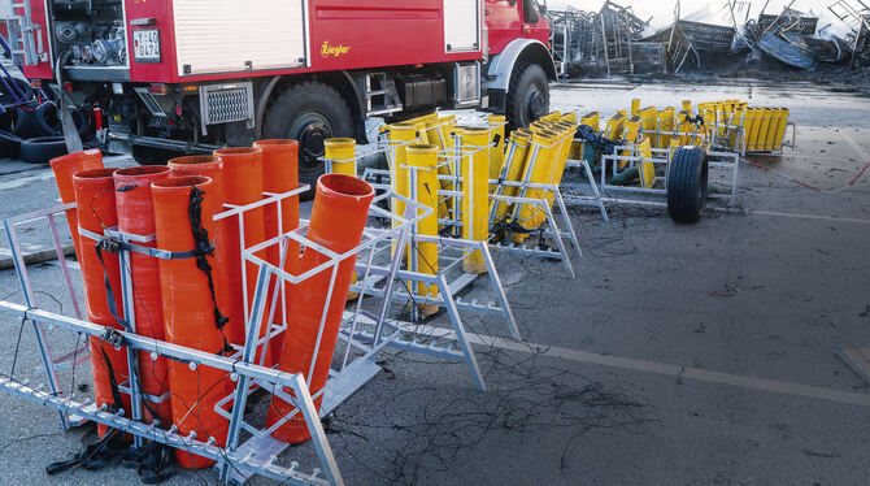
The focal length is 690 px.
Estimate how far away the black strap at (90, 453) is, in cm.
348.2
